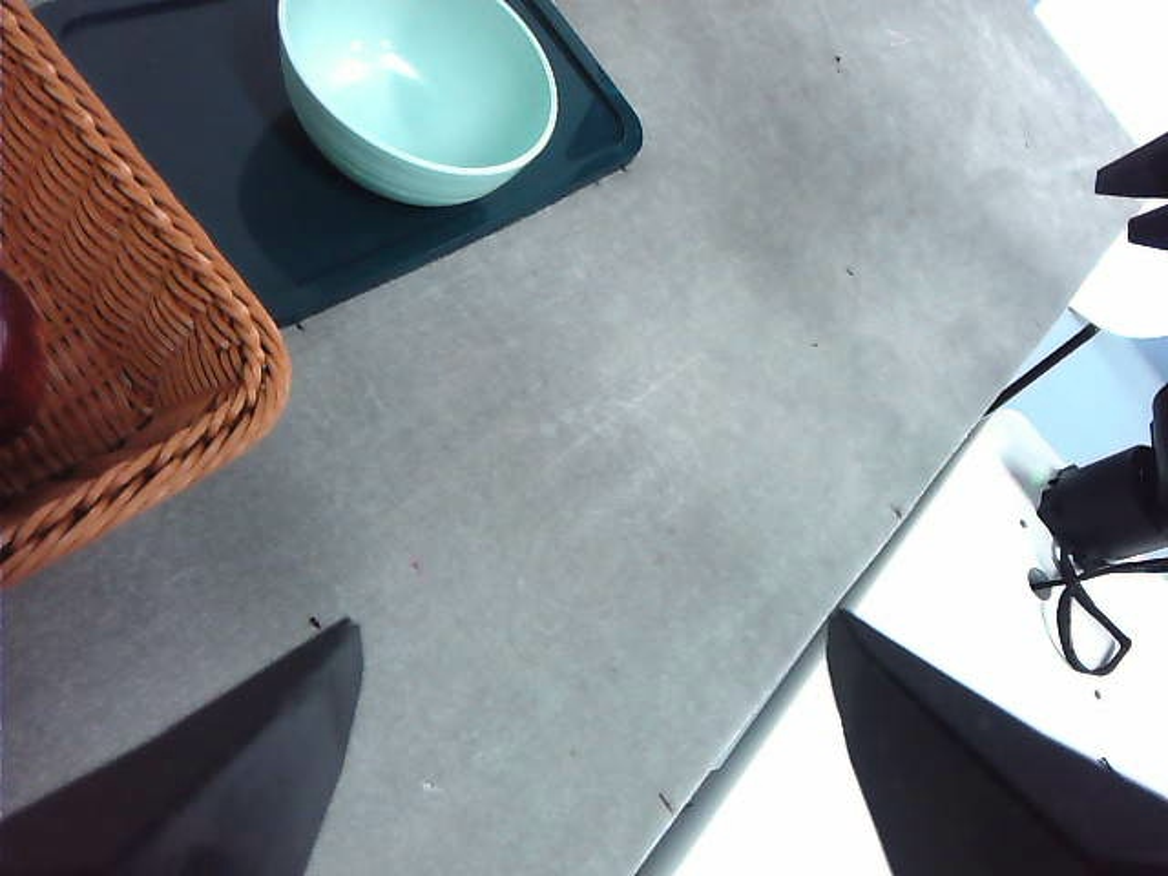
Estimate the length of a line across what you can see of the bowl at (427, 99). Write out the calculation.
True size ≈ 11.6 cm
Edge pixels: (292, 103), (557, 103)
Size in the image = 557 - 292 = 265 px
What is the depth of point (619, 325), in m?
0.43
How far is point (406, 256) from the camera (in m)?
0.38
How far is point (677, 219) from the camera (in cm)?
48.1
